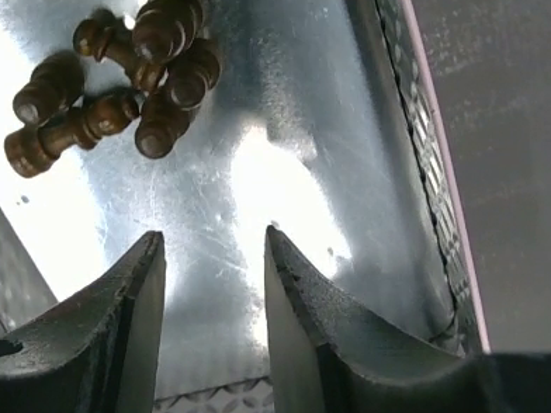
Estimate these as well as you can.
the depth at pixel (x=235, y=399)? The depth at pixel (x=235, y=399) is 22.6 cm.
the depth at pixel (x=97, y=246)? The depth at pixel (x=97, y=246) is 20.0 cm.
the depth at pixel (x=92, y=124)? The depth at pixel (x=92, y=124) is 16.3 cm.
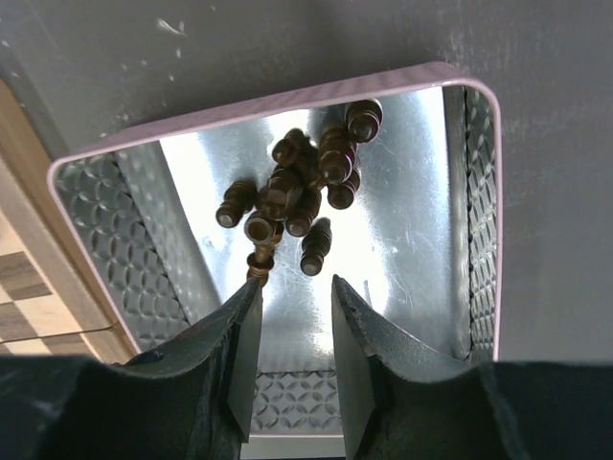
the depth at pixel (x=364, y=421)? The depth at pixel (x=364, y=421) is 7.0 cm.
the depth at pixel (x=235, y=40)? The depth at pixel (x=235, y=40) is 16.1 cm.
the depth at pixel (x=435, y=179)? The depth at pixel (x=435, y=179) is 17.6 cm.
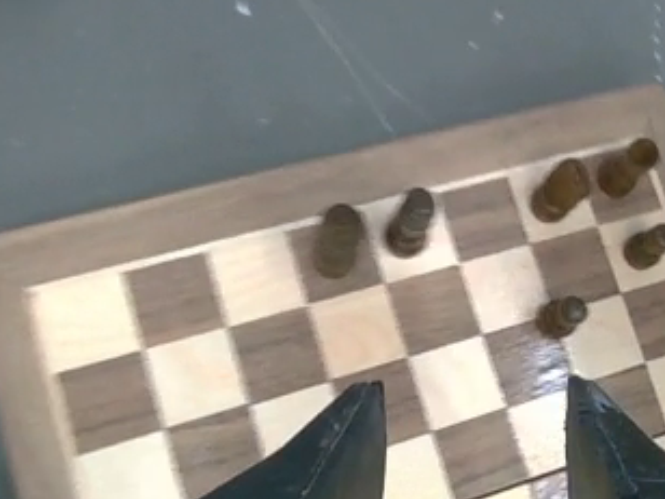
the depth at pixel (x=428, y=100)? The depth at pixel (x=428, y=100) is 37.4 cm.
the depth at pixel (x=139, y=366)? The depth at pixel (x=139, y=366) is 31.6 cm.
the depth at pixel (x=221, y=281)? The depth at pixel (x=221, y=281) is 32.5 cm.
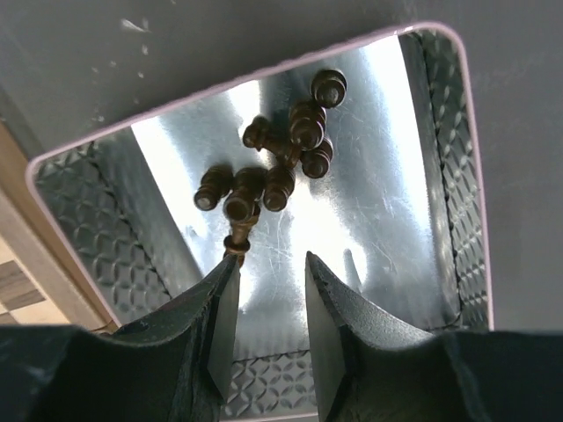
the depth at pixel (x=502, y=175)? The depth at pixel (x=502, y=175) is 17.0 cm.
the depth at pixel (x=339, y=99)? The depth at pixel (x=339, y=99) is 13.3 cm.
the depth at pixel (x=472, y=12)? The depth at pixel (x=472, y=12) is 14.2 cm.
